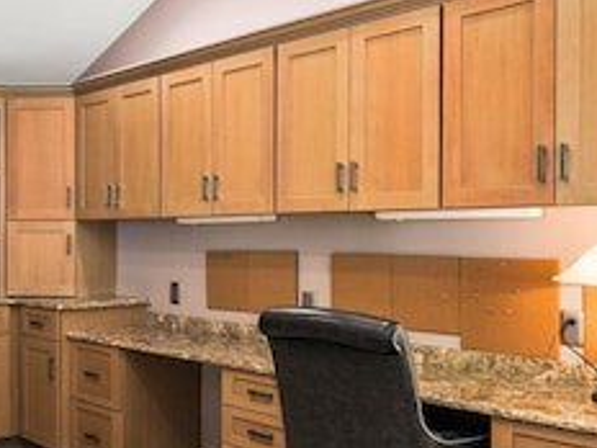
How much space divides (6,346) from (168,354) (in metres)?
1.37

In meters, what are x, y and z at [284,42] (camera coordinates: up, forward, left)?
(0.81, 3.68, 0.09)

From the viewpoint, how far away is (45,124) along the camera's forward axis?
4.76 metres

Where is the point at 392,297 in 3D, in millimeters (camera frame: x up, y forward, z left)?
(-330, 3710, -382)

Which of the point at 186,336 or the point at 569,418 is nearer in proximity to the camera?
the point at 569,418

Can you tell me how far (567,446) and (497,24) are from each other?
4.75ft

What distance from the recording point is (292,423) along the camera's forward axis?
2.97 meters

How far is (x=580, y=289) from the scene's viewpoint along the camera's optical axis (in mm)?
3262

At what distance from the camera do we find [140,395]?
4.14 meters

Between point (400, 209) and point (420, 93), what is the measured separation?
1.47 feet

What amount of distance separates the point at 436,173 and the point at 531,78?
456 millimetres

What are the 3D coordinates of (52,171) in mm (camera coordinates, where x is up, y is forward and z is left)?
(332, 4749, 1523)

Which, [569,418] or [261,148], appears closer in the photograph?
[569,418]

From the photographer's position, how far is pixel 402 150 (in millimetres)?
3301

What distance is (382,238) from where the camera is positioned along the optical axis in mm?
3780

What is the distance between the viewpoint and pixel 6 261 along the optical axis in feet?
15.2

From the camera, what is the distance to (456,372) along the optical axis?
11.4 ft

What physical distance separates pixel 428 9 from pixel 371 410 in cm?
153

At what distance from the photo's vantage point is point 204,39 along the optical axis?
4469 mm

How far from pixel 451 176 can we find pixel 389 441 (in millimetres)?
1030
